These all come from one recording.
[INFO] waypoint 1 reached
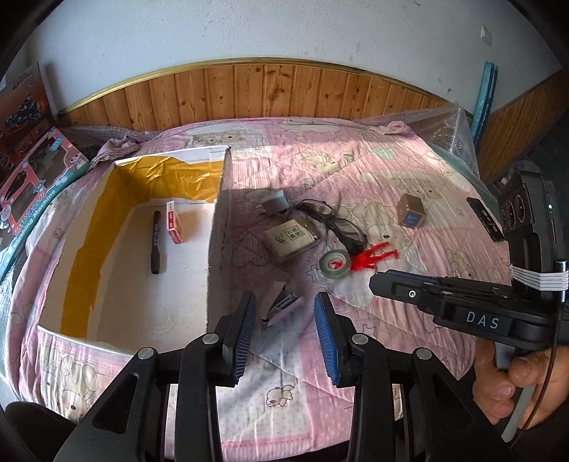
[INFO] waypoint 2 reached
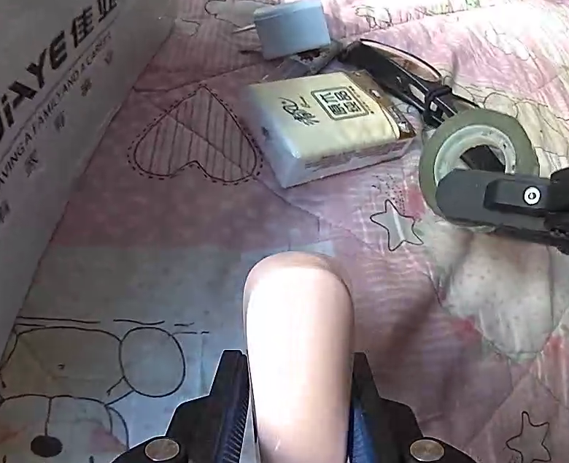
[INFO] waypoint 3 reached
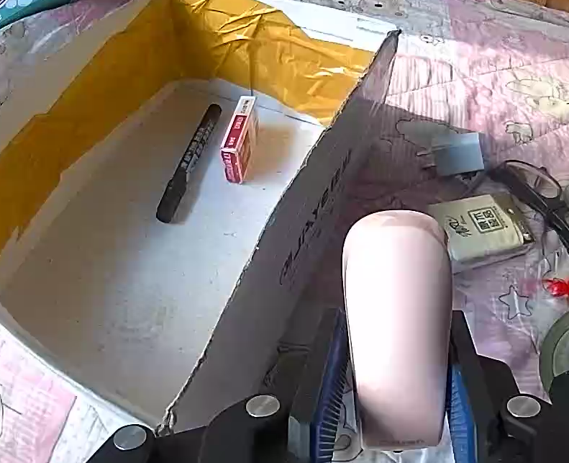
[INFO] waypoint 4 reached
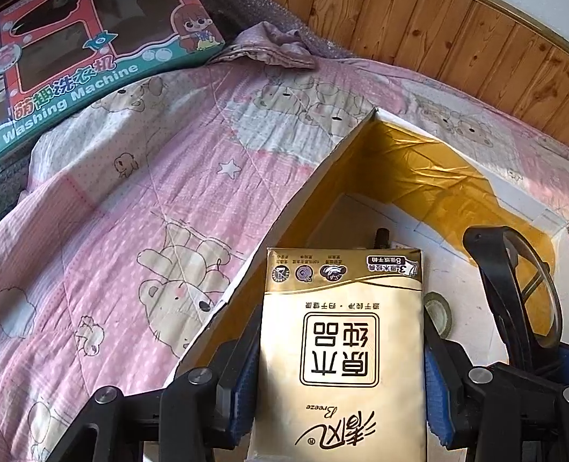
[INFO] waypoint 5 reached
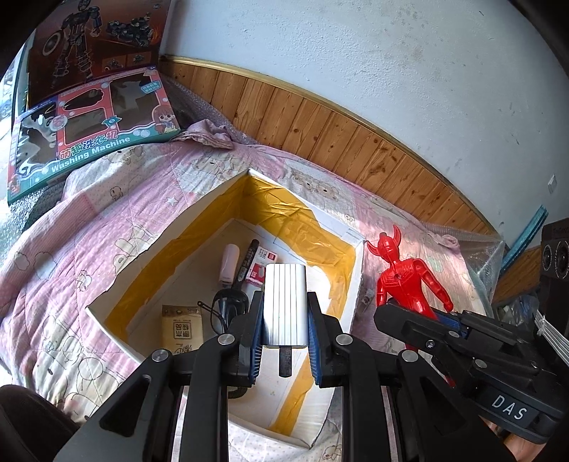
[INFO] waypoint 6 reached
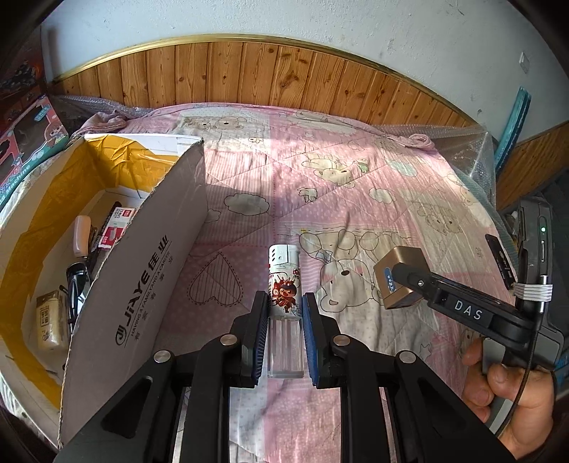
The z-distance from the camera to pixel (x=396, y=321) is 24.7 cm.
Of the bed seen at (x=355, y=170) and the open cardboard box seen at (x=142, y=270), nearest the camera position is the open cardboard box.
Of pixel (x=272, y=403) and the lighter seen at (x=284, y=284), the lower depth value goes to the lighter seen at (x=284, y=284).
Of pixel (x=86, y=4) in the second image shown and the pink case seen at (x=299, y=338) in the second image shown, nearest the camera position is the pink case seen at (x=299, y=338) in the second image shown.
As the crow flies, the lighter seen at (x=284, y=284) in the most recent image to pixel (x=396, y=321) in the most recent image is 20.7 cm.
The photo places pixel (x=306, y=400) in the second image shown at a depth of 9.2 cm.
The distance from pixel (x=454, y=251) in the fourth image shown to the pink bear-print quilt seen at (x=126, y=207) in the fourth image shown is 36.5 cm.
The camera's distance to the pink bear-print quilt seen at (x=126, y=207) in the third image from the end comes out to 32.8 cm.
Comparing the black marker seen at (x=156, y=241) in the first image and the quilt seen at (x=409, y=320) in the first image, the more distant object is the black marker.
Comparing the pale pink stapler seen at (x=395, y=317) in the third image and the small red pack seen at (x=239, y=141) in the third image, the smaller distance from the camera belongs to the pale pink stapler.
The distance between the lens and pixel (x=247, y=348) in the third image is 20.2 cm.
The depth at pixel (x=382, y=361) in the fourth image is 8.7 cm.
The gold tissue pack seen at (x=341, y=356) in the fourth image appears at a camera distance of 9.0 cm.
